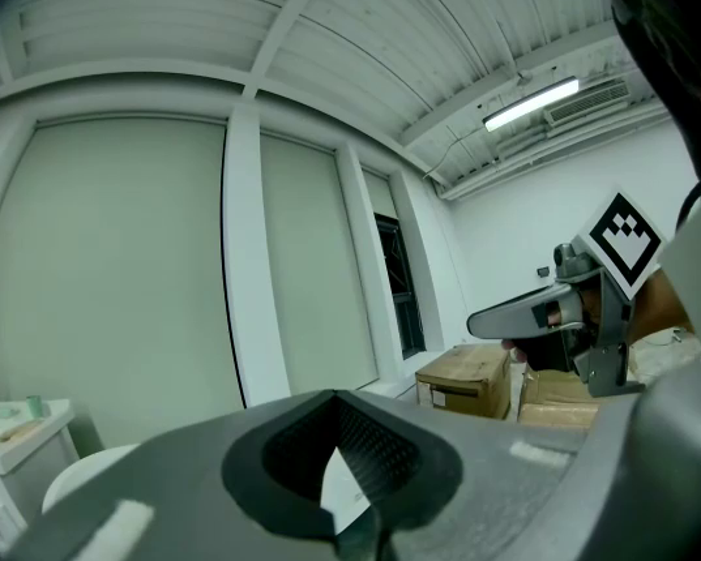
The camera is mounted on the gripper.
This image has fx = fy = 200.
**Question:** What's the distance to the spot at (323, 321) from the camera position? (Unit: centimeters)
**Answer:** About 123.2 centimeters.

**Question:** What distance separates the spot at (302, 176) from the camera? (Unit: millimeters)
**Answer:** About 1400 millimeters.

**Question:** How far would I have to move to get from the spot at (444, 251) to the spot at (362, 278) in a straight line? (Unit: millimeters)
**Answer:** About 1370 millimeters.

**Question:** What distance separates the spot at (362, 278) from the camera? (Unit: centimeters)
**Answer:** About 152.3 centimeters.

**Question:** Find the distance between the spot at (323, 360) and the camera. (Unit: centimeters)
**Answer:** About 116.5 centimeters.

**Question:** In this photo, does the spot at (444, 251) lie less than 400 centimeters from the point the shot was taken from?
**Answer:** Yes.

